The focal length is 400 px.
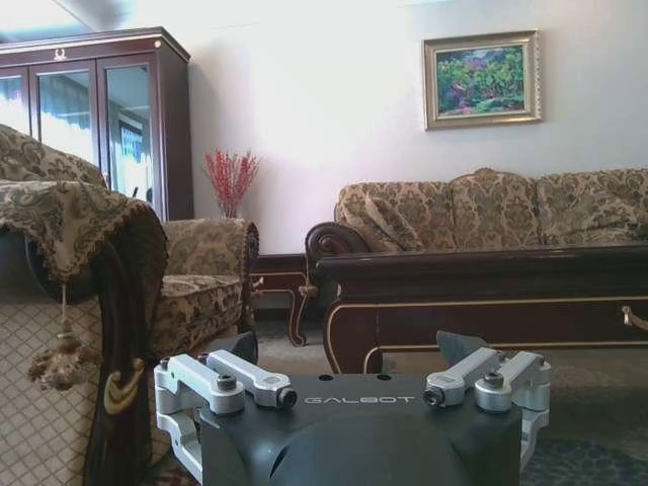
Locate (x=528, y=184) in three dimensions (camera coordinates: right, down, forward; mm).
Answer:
(1315, -415, 2579)

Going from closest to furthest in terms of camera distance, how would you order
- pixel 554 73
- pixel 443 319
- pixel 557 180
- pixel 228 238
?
pixel 443 319 → pixel 228 238 → pixel 557 180 → pixel 554 73

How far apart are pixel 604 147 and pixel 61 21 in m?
4.06

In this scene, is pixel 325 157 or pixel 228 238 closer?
pixel 228 238

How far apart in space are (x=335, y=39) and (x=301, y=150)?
0.87 metres

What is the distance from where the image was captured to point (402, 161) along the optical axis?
9.591 ft

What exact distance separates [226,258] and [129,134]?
1838 millimetres

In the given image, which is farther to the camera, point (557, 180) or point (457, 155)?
point (457, 155)

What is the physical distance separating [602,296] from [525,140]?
7.717 feet

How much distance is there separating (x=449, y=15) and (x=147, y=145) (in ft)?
7.74

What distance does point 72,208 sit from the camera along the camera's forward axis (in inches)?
26.14

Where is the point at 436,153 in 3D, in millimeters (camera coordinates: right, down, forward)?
(808, -692, 2894)

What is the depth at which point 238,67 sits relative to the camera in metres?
3.07

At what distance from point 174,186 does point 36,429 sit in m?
2.29

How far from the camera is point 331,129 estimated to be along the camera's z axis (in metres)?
2.98

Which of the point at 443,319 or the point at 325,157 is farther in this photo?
the point at 325,157

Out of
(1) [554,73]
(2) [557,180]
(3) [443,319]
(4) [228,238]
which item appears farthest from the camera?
(1) [554,73]

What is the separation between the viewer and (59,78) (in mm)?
2813

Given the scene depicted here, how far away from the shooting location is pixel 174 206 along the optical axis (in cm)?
280.9

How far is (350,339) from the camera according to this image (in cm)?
87.6

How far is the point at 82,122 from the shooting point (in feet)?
9.24

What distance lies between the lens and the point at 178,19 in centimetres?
312.7

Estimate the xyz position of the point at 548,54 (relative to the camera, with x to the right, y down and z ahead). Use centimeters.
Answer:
(157.6, -137.7, 280.0)
